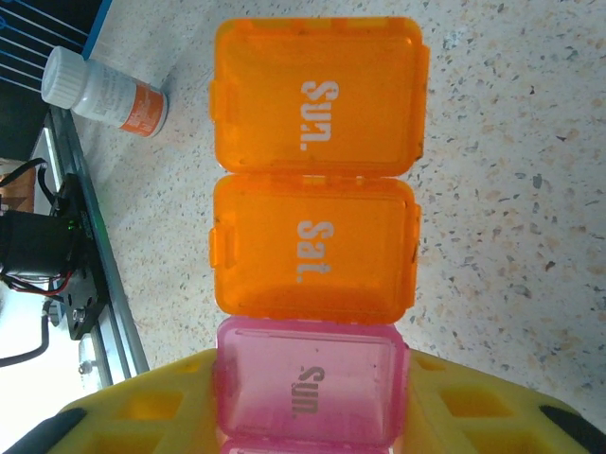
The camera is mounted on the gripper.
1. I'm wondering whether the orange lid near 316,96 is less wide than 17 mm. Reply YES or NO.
NO
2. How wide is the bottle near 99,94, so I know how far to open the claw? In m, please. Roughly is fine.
I'd put it at 0.04 m.
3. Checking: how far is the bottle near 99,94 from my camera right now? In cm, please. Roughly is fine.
Close to 28 cm.
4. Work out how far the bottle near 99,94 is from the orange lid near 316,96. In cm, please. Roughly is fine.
Just about 27 cm.
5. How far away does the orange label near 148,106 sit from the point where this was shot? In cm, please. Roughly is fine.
Around 30 cm.
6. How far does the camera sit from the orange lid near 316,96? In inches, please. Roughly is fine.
Estimated at 3 in.
